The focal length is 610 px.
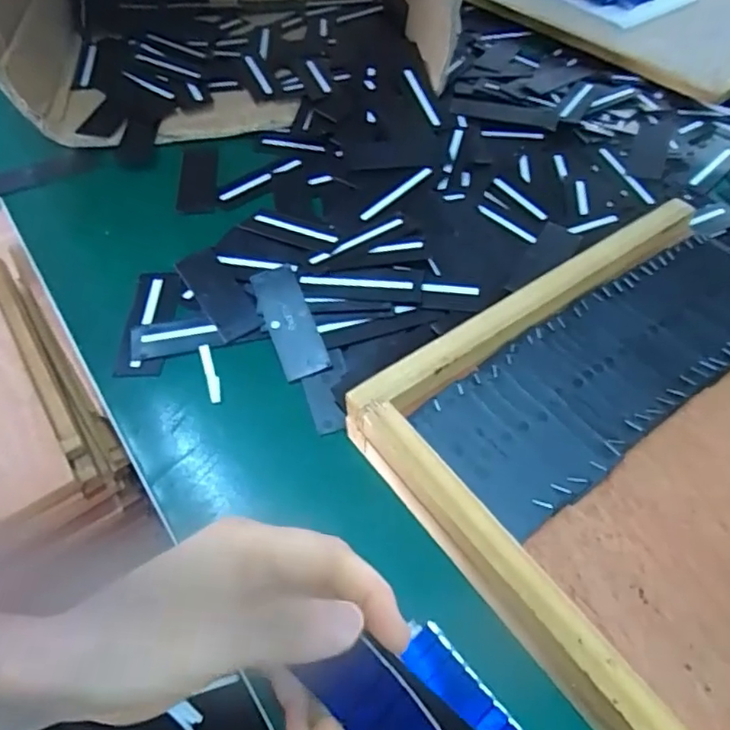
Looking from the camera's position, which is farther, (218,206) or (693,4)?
(693,4)

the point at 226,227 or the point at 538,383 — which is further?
the point at 226,227

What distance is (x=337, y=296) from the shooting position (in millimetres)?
426

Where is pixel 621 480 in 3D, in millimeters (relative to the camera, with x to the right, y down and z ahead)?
(138, 62, 319)

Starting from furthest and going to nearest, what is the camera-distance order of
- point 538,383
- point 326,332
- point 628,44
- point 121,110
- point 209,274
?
point 628,44 → point 121,110 → point 209,274 → point 326,332 → point 538,383

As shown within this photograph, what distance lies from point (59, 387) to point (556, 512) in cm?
74.0

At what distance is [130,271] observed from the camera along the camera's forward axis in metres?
0.46

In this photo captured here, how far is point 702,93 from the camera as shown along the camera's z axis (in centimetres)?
59.2

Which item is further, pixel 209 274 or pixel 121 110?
pixel 121 110

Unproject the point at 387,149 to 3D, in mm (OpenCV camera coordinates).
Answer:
(20, -184, 518)

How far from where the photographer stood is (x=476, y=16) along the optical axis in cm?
72.5

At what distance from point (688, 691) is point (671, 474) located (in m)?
0.11

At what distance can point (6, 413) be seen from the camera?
832 mm

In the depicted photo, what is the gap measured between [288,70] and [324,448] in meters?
0.43

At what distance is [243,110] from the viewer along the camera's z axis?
57.6 centimetres

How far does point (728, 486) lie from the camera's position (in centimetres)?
31.6

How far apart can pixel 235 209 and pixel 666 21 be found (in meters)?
0.59

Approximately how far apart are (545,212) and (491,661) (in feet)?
1.14

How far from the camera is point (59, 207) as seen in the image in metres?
0.51

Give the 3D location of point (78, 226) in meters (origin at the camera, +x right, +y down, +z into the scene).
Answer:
(-0.227, -0.110, 0.499)

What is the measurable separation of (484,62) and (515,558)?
55.7 centimetres

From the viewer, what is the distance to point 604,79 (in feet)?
2.04

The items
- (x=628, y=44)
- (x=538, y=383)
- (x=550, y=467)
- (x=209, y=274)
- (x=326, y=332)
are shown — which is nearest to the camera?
(x=550, y=467)
